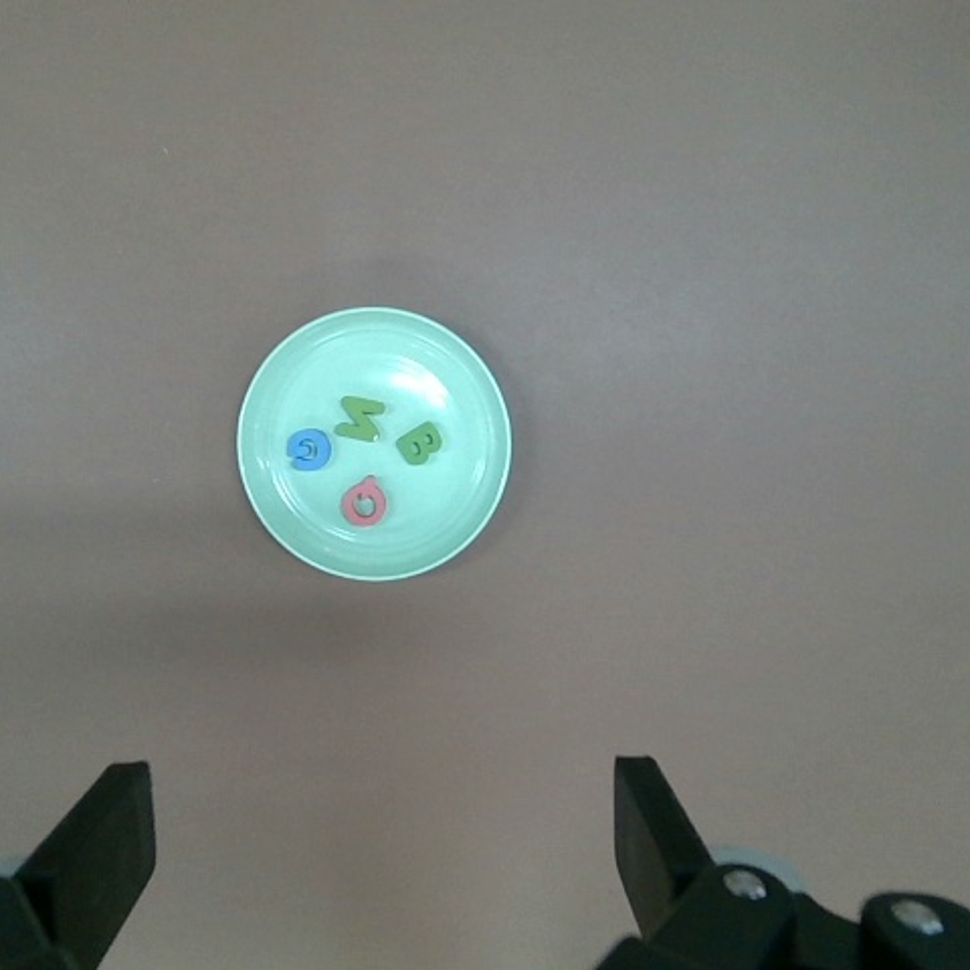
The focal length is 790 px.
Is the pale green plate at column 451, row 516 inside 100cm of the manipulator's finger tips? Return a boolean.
True
